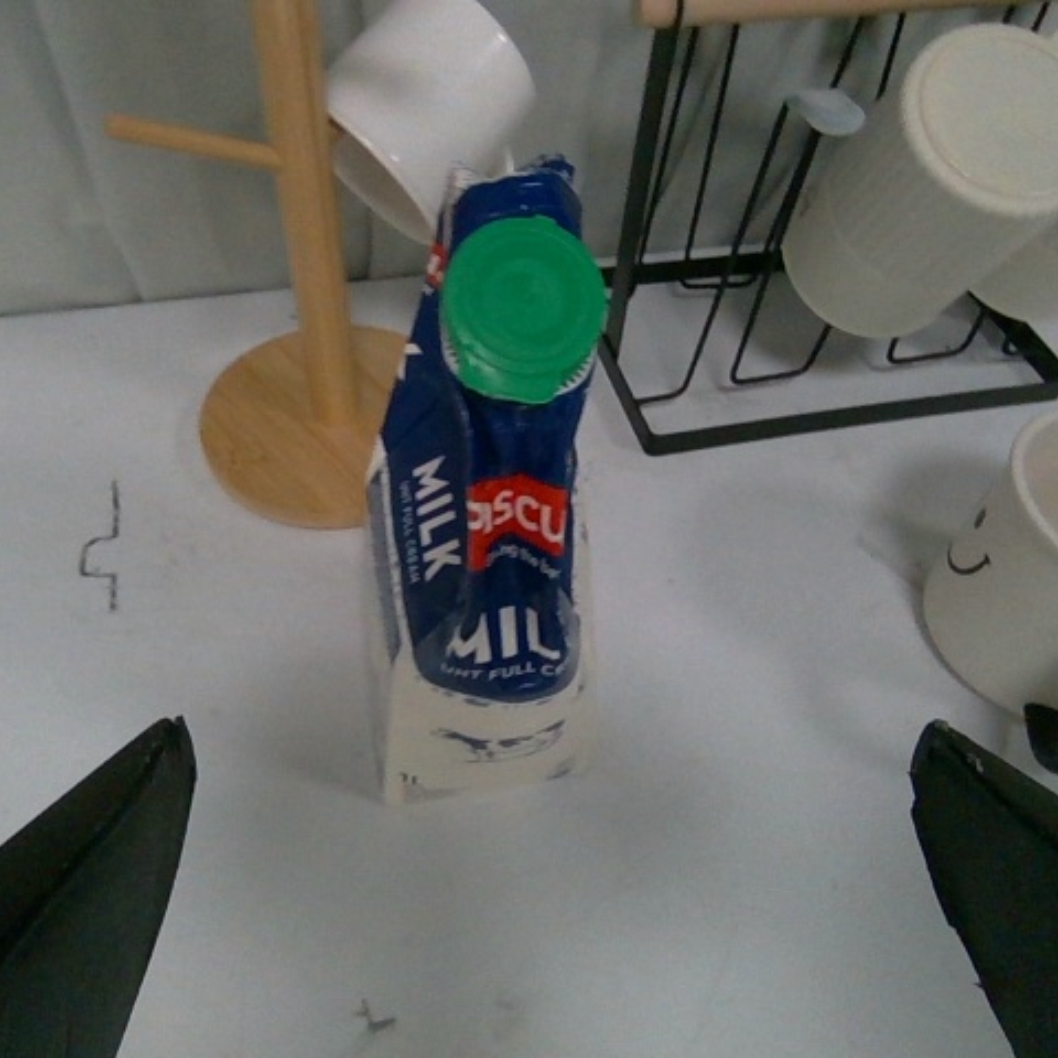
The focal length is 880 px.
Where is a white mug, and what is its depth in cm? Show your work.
Pixel: (988, 142)
Edge pixels: (879, 104), (1021, 246)
Size in the image = √((1021 − 879)² + (246 − 104)²) = 201 px
True size ≈ 7.1 cm
Depth = focal length × true size / size in the image = 880 × 7.1 / 201 = 31.1 cm
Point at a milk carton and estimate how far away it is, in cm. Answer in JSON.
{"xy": [483, 660], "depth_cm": 19.7}
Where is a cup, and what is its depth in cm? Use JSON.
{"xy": [1041, 600], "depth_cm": 28.9}
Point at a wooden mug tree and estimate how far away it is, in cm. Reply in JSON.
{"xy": [292, 417], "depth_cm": 40.6}
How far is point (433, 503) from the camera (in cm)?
23.5
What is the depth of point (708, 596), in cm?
36.6
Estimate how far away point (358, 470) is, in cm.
38.8
